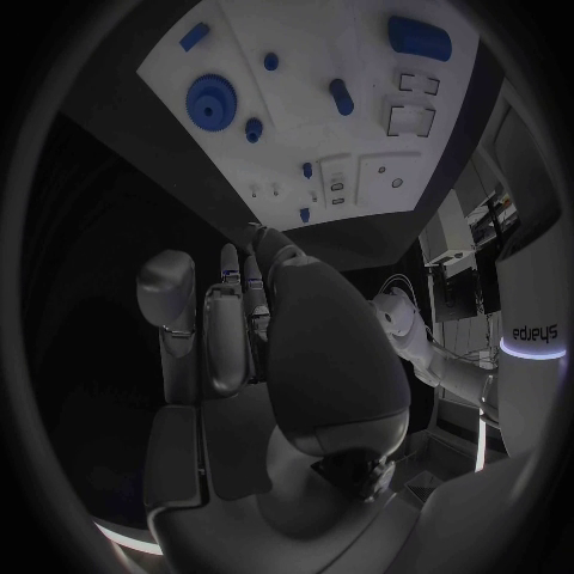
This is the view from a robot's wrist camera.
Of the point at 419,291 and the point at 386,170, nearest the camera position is the point at 386,170.
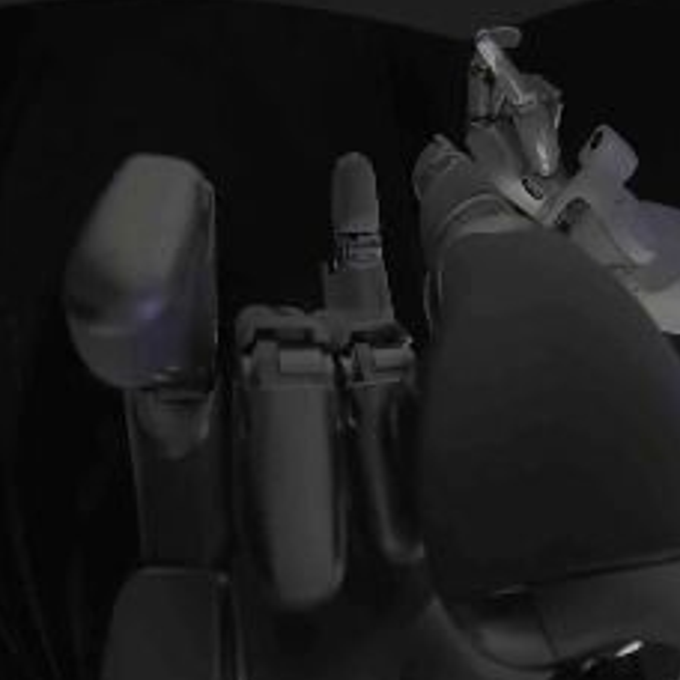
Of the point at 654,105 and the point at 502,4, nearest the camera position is the point at 502,4.
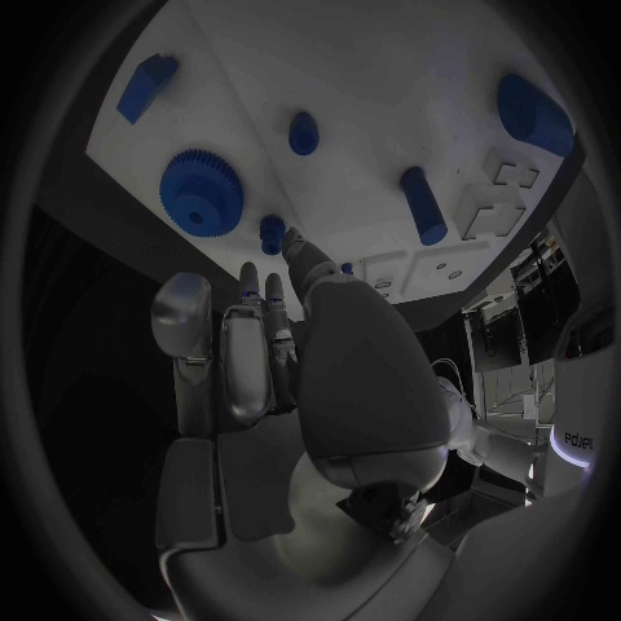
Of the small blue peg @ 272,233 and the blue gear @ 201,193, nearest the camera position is the blue gear.
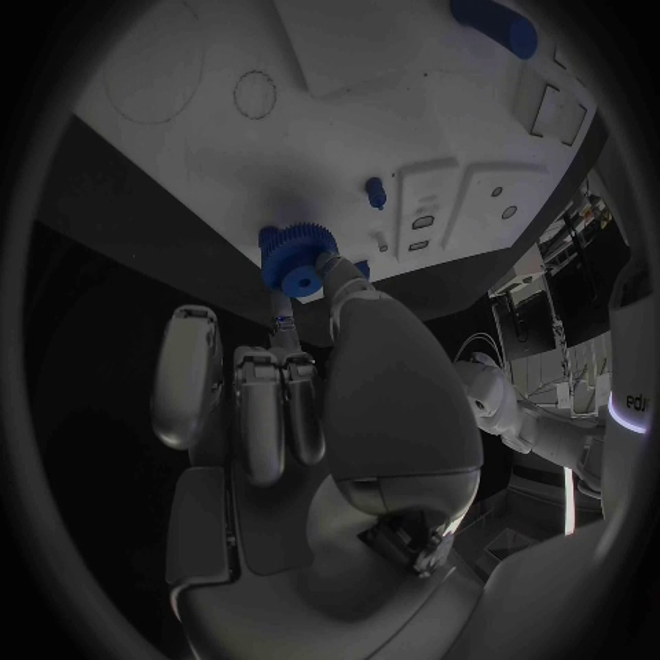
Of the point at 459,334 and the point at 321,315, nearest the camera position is the point at 321,315.
